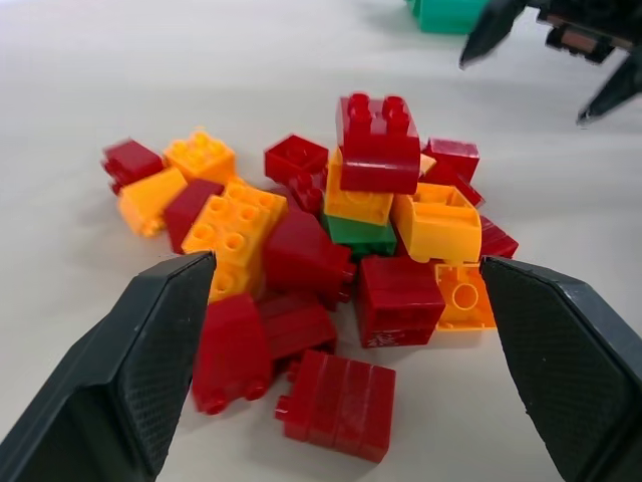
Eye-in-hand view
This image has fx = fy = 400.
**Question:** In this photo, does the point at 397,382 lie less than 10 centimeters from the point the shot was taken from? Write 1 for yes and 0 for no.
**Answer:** 0

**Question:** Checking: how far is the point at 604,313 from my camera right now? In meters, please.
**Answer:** 0.068 meters

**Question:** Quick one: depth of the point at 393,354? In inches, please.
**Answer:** 7.2 inches

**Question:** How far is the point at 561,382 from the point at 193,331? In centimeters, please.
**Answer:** 7.2 centimeters

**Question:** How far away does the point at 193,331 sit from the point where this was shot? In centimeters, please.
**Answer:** 8.5 centimeters

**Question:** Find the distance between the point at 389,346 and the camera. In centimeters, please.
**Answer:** 18.4 centimeters

